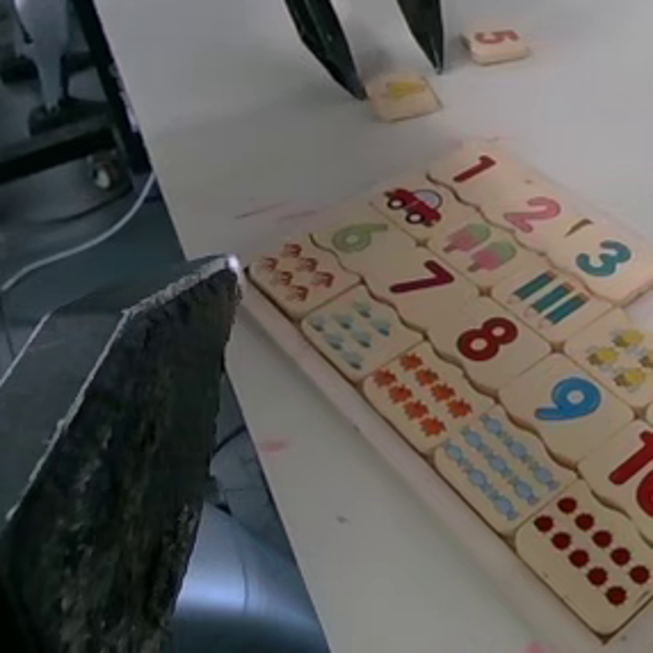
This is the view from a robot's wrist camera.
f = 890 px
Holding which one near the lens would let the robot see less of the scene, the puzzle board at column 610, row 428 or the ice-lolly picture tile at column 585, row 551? the puzzle board
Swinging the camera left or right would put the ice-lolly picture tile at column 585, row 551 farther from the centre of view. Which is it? left
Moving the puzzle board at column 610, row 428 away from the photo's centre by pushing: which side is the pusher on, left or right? left
